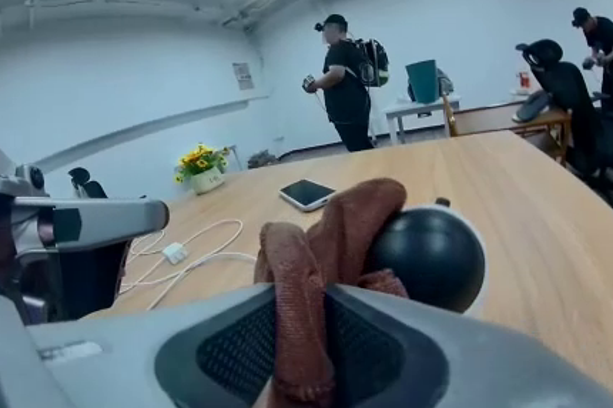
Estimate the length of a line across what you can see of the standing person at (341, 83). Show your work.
True span ≈ 52.4 cm
Endpoints: (302, 85), (365, 82)
Span in the image = √((365 − 302)² + (85 − 82)²) = 63 px
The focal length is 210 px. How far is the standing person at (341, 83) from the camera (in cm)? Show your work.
Distance = focal length × true span ÷ span in the image = 210 × 52.4 ÷ 63 = 174.7 cm
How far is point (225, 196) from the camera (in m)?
0.654
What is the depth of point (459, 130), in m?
0.985
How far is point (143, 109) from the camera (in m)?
2.319
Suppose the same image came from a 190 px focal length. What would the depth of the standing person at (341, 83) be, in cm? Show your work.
Distance = focal length × true span ÷ span in the image = 190 × 52.4 ÷ 63 = 158.0 cm
